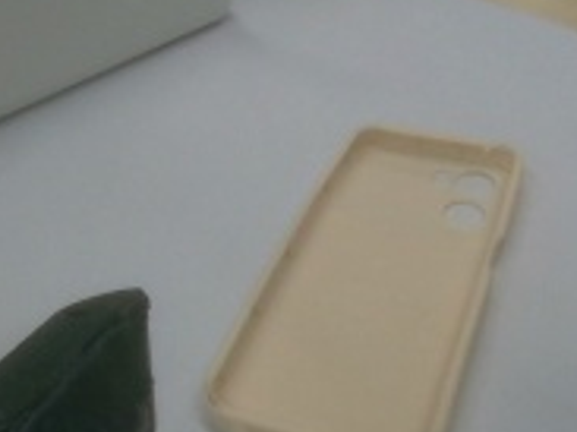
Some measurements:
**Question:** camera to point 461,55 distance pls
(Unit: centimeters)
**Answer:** Roughly 38.9 centimeters.

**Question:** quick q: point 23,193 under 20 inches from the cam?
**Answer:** Yep.

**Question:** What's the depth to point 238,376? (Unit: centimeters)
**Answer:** Roughly 24.1 centimeters.

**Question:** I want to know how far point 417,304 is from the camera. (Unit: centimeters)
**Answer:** Roughly 25.6 centimeters.

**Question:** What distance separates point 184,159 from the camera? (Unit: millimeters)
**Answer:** Roughly 342 millimeters.

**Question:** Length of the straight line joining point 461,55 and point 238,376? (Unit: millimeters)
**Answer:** Roughly 238 millimeters.

